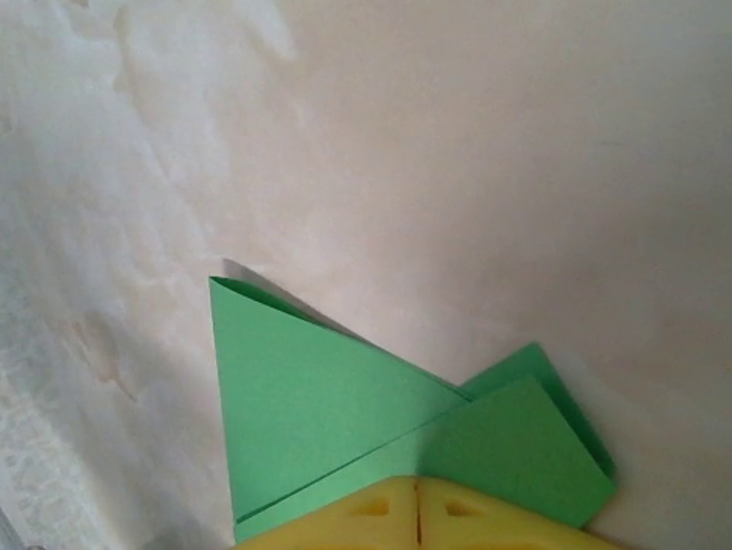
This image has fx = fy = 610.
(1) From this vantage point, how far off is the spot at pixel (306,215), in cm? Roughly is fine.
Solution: 9
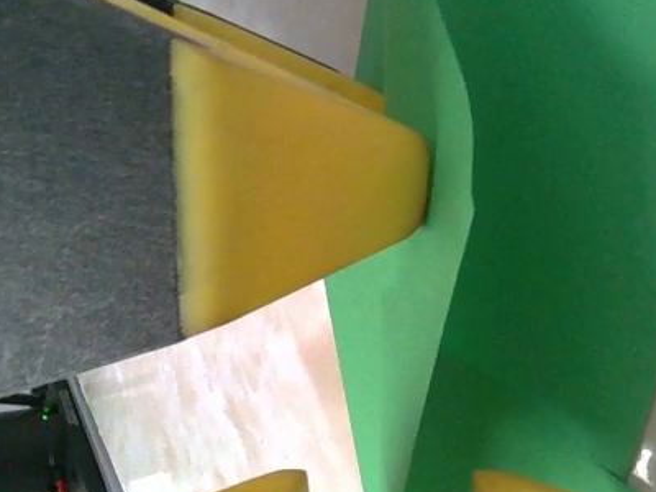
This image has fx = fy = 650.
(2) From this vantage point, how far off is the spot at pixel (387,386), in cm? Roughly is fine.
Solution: 15
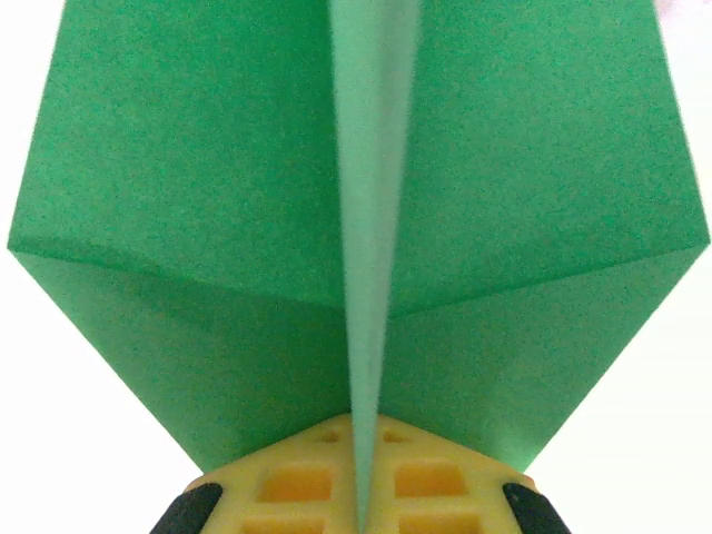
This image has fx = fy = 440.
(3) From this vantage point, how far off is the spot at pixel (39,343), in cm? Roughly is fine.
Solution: 12
